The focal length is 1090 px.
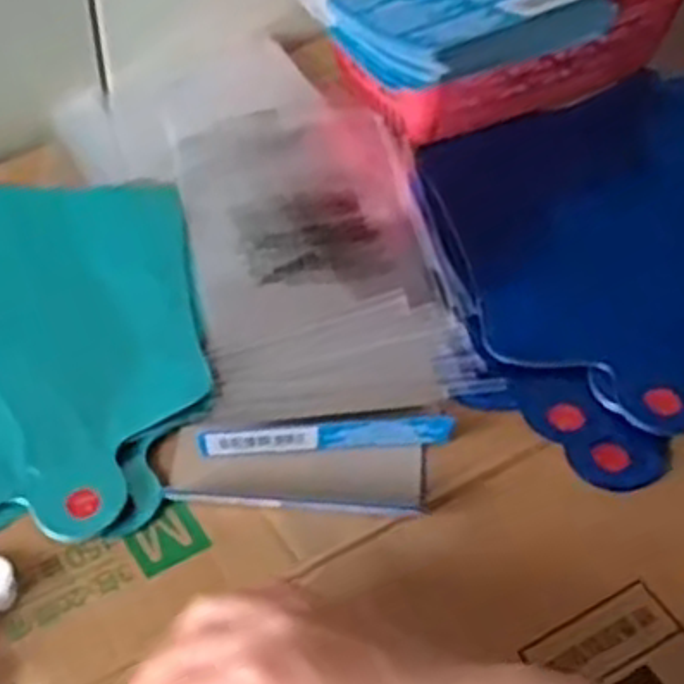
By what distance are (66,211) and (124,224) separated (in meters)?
0.037

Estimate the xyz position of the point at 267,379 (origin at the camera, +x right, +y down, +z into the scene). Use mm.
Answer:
(-37, 19, 533)

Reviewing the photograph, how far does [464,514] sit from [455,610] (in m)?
0.049

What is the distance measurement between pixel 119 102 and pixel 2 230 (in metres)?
0.140

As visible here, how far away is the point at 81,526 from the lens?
1.560ft

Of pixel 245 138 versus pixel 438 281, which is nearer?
pixel 438 281

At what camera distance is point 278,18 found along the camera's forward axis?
743 mm

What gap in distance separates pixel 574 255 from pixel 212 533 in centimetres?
24.6

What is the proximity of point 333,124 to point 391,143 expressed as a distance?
39mm

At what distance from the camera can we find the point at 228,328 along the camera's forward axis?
55.5cm

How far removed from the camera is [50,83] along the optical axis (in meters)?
0.696

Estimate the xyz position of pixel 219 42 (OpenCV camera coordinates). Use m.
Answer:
(-0.082, -0.193, 0.734)

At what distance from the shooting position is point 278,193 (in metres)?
0.630

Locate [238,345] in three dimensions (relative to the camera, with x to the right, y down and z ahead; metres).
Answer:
(-0.052, 0.002, 0.547)

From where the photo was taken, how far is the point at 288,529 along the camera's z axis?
48.4cm

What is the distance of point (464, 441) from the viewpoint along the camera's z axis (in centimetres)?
52.0

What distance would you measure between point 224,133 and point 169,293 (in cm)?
13.8

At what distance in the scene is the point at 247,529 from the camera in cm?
48.4

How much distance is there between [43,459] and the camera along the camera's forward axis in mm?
497
